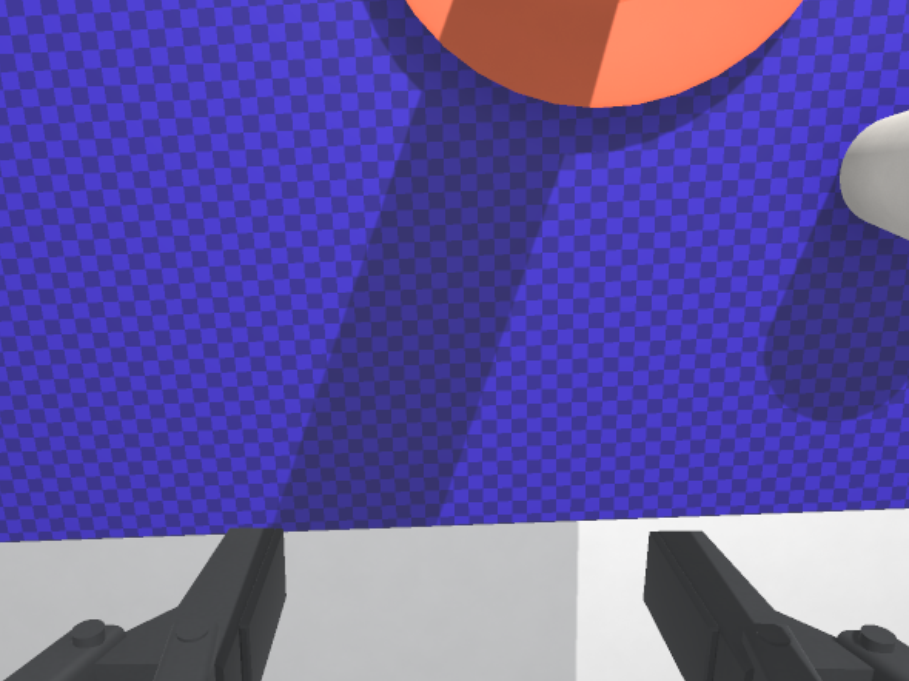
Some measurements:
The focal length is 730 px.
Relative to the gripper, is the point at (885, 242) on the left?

no

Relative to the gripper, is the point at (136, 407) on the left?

yes

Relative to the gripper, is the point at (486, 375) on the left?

no

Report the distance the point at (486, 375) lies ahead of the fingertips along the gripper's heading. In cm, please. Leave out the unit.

27.0

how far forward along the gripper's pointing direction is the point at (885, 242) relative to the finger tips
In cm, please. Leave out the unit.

27.0

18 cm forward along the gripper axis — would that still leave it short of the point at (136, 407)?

yes

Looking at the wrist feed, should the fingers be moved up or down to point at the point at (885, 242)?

up

